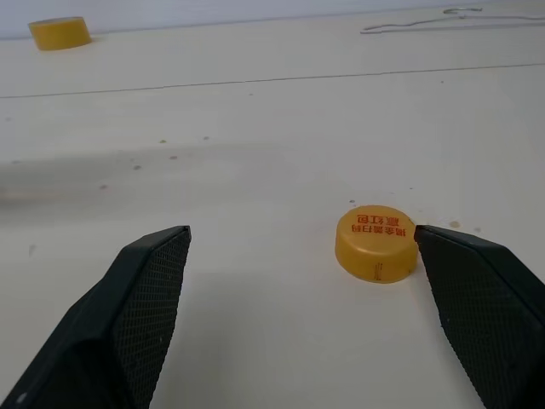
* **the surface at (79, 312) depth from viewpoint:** 0.061 m.
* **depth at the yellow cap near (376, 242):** 0.123 m.
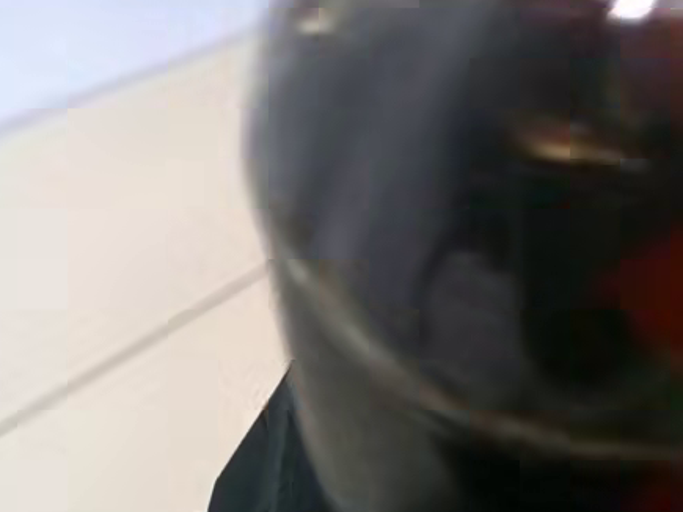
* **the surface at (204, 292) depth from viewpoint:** 0.303 m.
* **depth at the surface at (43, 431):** 0.245 m.
